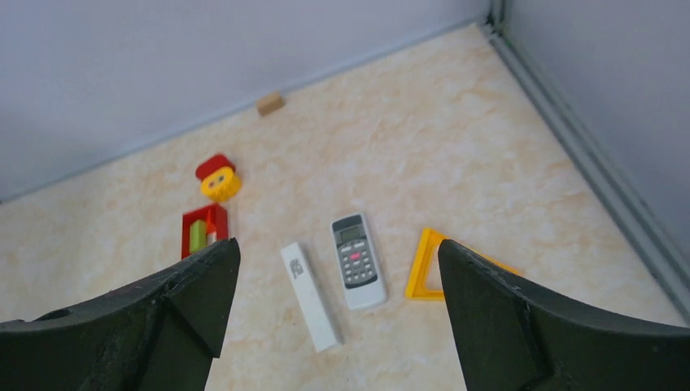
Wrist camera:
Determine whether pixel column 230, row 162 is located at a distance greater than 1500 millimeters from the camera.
nope

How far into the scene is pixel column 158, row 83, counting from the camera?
652 millimeters

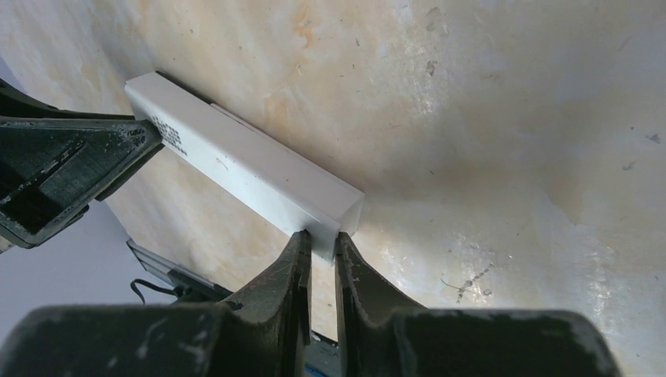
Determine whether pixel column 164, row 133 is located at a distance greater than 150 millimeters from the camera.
yep

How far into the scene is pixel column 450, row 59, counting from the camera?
95 millimeters

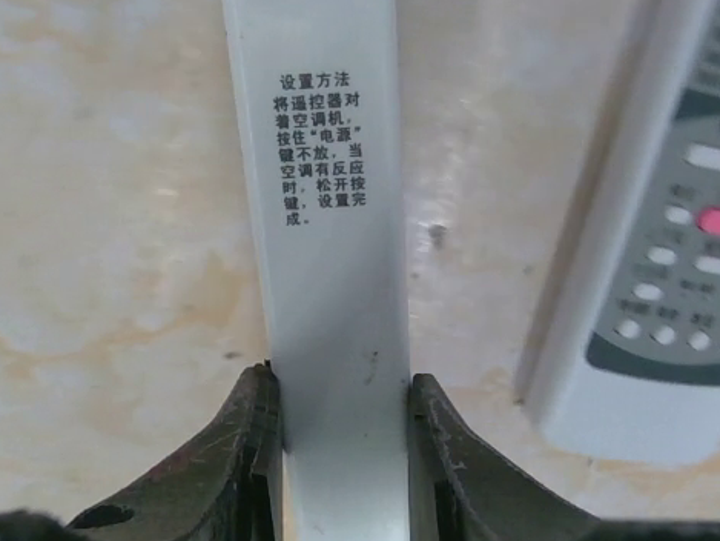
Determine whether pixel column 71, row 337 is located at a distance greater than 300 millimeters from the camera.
nope

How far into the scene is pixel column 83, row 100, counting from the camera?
144 millimeters

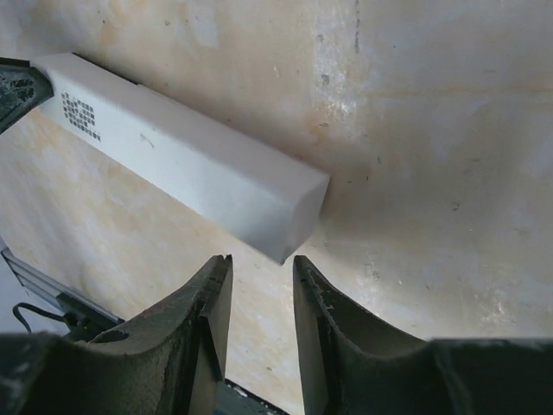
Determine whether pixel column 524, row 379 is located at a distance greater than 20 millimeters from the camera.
yep

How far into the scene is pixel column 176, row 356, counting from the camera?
62 millimeters

